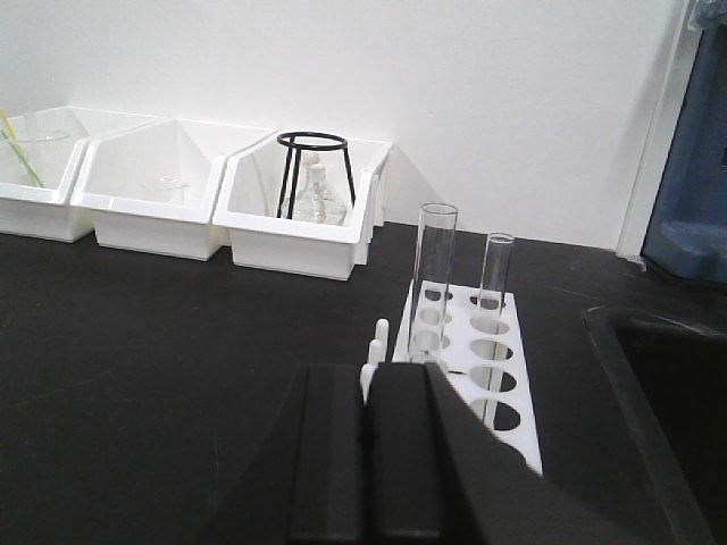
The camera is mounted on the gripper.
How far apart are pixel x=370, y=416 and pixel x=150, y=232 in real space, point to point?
56.7 cm.

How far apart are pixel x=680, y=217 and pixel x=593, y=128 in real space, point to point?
15.1 cm.

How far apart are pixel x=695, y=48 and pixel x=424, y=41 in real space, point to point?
30.8 cm.

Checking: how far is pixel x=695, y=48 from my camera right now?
64.4 cm.

